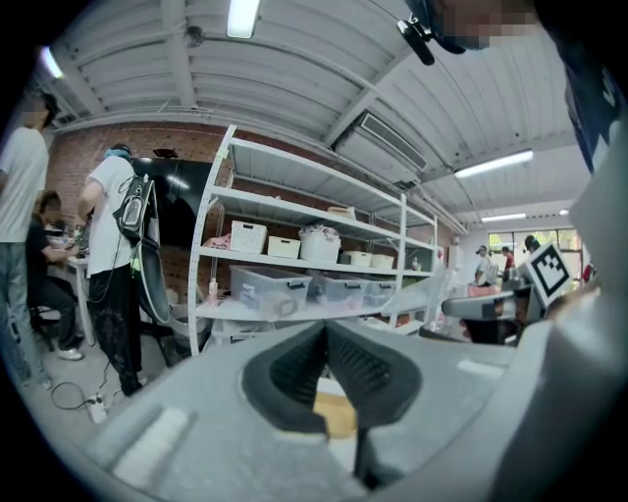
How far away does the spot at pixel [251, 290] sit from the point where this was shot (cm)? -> 99 centimetres
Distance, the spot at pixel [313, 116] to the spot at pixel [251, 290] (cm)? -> 219 centimetres
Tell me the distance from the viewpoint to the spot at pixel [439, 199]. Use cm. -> 310 centimetres
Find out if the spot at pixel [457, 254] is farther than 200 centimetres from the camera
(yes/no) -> yes
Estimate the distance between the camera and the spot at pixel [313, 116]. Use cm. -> 158 centimetres
